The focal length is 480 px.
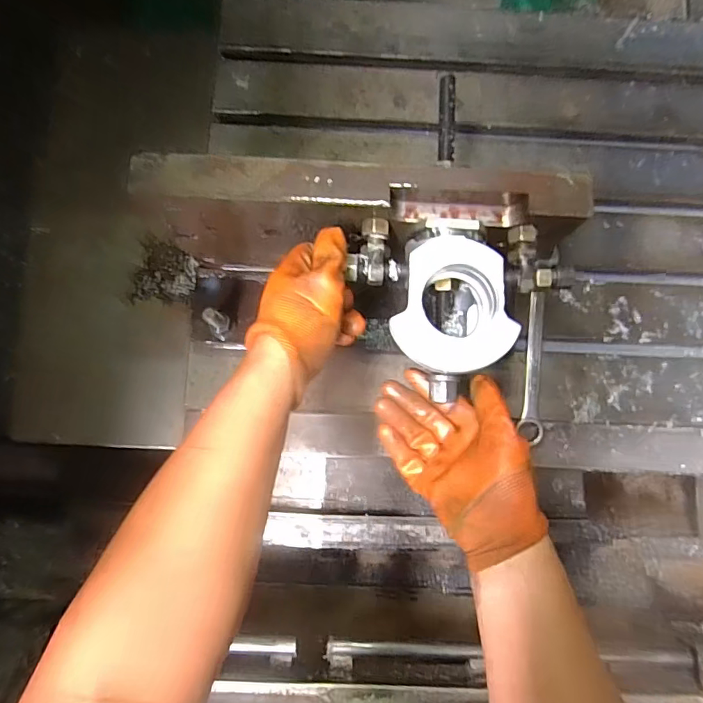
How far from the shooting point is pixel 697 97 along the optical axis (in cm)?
70.2

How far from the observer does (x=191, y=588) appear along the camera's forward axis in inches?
11.14

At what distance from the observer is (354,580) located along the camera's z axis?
1054 millimetres

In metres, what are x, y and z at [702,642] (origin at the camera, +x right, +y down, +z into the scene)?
(0.522, 0.433, 0.715)

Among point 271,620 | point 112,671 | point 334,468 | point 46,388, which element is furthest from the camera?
point 271,620

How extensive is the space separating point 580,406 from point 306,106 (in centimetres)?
54.8

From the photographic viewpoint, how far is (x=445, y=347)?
1.307ft

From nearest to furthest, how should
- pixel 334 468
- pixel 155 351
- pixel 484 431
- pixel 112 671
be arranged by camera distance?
pixel 112 671, pixel 484 431, pixel 155 351, pixel 334 468

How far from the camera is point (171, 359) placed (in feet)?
2.556

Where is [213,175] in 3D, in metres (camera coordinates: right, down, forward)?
(-0.117, -0.150, 0.408)

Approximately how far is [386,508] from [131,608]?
667mm

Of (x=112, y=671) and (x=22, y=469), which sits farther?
(x=22, y=469)

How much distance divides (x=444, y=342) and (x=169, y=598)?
0.265 meters

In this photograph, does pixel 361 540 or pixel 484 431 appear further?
pixel 361 540

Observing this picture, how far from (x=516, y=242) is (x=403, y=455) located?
22.0 centimetres

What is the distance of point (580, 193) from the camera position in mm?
417

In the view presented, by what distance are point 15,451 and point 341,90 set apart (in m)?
1.050

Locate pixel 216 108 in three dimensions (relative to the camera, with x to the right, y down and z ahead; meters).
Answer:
(-0.181, -0.327, 0.646)

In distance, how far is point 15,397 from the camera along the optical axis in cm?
64.7

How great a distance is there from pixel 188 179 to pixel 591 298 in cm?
53.0

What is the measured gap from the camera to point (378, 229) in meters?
0.431

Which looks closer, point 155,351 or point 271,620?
point 155,351

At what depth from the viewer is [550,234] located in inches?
25.15
